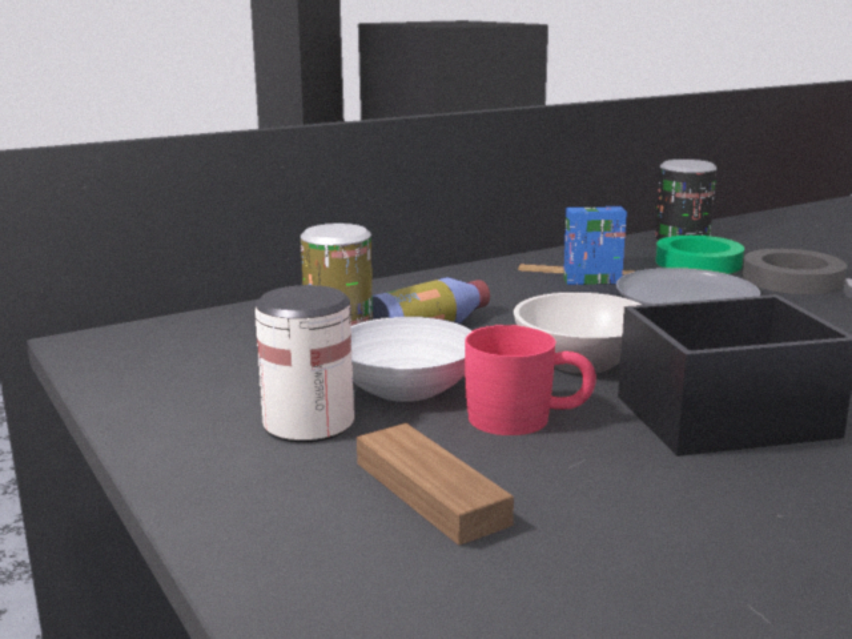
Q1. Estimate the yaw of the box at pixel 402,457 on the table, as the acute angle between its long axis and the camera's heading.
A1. Approximately 33 deg

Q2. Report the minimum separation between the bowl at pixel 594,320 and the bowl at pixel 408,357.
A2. Approximately 1.8 in

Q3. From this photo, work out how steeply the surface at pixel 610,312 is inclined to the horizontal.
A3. Approximately 63 deg

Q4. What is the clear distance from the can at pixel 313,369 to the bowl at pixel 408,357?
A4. Approximately 0.3 in

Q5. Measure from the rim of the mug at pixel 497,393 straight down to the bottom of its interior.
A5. Approximately 2.6 in

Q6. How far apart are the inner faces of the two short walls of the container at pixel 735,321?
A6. Approximately 5.2 in

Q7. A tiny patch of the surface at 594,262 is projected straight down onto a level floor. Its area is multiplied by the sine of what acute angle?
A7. Approximately 0 deg

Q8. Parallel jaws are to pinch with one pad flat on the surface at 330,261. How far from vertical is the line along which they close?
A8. Approximately 90 deg

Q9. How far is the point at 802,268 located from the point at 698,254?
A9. Approximately 5.2 in

